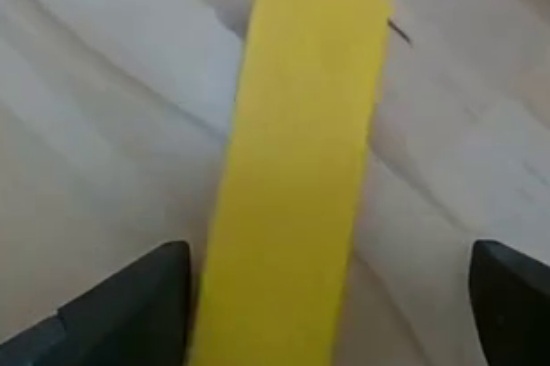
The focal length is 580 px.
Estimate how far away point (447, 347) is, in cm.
11.5
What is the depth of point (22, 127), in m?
0.116
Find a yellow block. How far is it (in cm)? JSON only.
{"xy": [274, 274], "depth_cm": 10.5}
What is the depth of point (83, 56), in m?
0.117
